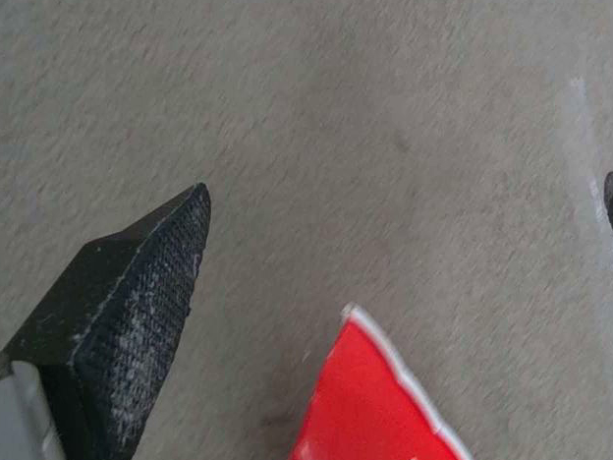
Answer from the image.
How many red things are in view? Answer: One
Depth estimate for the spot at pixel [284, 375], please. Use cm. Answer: 24.7 cm.
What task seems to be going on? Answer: Possibly picking something up
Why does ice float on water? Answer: Ice floats because it is less dense than liquid water.
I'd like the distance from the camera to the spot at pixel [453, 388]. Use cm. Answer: 27.2 cm.
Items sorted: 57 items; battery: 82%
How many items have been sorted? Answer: 57 items
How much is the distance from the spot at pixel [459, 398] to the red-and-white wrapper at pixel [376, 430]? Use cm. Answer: 7.4 cm.
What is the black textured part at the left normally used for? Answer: It is normally used for gripping and holding objects.
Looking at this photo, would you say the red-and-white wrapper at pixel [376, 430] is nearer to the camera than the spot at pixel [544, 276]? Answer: Yes.
